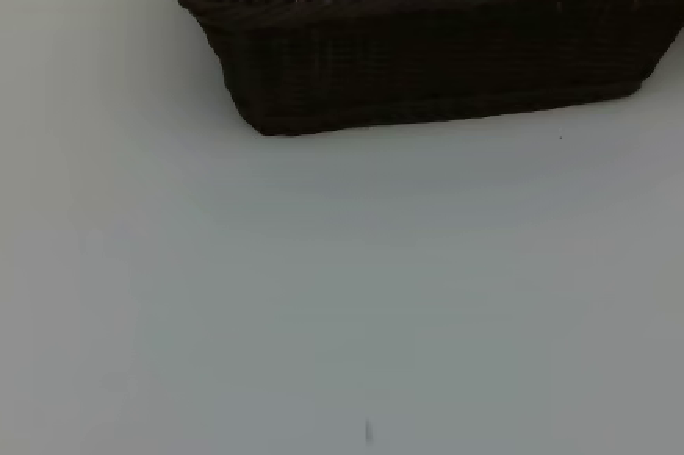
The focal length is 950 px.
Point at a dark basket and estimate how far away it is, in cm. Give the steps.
Location: (440, 57)
Edges: (205, 37), (675, 37)
Apparent size = 675 - 205 = 470 px
Real size ~ 25.6 cm
Depth = focal length * real size / apparent size = 950 * 25.6 / 470 = 51.7 cm
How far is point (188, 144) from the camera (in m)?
0.54
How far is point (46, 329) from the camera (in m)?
0.47
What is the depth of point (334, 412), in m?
0.44
